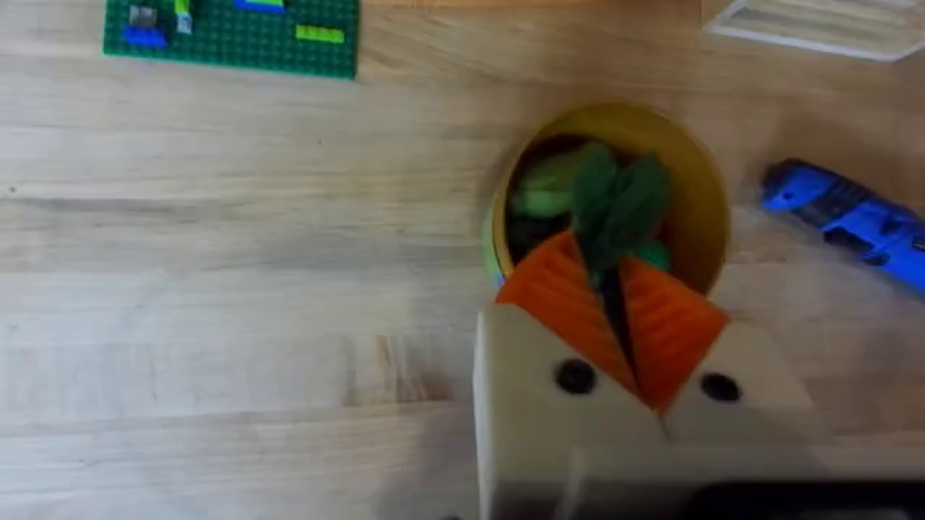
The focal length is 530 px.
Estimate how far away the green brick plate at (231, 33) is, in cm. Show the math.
True size ≈ 17.4 cm
Edges: (103, 40), (359, 40)
Size in pixels = 359 - 103 = 256 px
Distance from the camera = focal length × true size / size in pixels = 530 × 17.4 / 256 = 36.0 cm
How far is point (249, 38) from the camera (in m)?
0.379
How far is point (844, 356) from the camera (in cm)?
42.9
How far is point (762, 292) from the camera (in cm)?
42.5
